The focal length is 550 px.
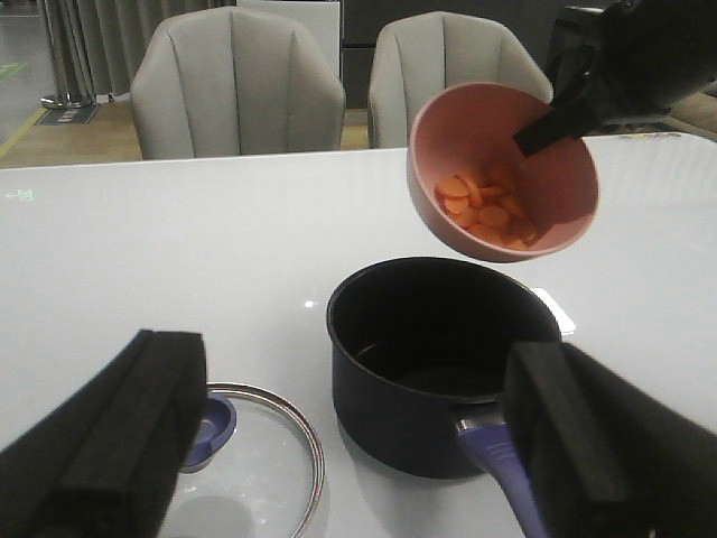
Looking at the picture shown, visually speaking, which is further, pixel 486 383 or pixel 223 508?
pixel 486 383

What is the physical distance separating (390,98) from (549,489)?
127.5 cm

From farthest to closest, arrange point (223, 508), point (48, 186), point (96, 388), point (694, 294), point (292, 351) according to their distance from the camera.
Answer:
point (48, 186)
point (694, 294)
point (292, 351)
point (223, 508)
point (96, 388)

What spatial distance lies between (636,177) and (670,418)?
2.997 feet

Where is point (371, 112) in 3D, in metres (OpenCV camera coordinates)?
(0.028, -0.307, 1.284)

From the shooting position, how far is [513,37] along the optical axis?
1.383 meters

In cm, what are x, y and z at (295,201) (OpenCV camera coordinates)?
(-9.1, -6.1, 77.4)

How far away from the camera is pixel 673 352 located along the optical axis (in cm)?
51.4

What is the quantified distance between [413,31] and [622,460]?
1388 millimetres

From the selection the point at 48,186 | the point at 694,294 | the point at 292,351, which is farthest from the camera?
the point at 48,186

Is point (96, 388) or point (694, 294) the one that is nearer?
point (96, 388)

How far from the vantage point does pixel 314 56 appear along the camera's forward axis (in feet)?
4.224

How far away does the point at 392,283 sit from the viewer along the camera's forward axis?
47.9 cm

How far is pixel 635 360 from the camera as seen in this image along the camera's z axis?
502 mm

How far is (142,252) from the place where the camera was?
25.31 inches

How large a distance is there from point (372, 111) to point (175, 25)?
482 millimetres

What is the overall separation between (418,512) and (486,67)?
48.10 inches

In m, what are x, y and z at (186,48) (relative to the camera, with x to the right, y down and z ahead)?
(-0.391, -0.441, 1.249)

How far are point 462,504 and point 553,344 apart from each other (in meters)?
0.316

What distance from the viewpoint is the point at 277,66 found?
130.2cm

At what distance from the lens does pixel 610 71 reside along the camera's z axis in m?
0.331

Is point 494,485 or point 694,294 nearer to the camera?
point 494,485

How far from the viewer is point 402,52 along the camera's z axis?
133.5 centimetres
